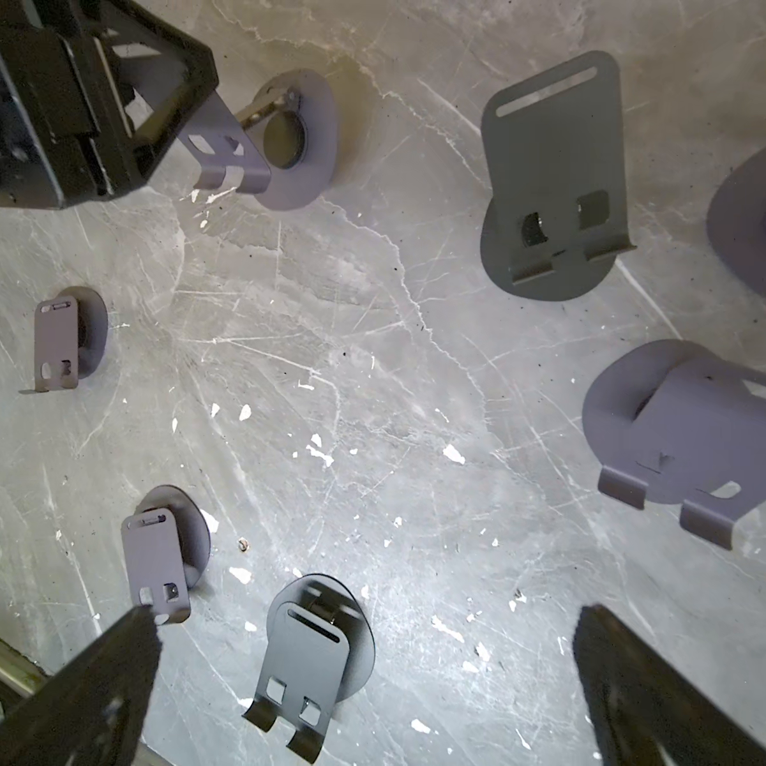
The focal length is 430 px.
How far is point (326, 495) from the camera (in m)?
0.321
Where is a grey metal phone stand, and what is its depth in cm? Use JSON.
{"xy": [317, 666], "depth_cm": 29.9}
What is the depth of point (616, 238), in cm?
21.7
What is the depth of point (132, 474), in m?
0.385
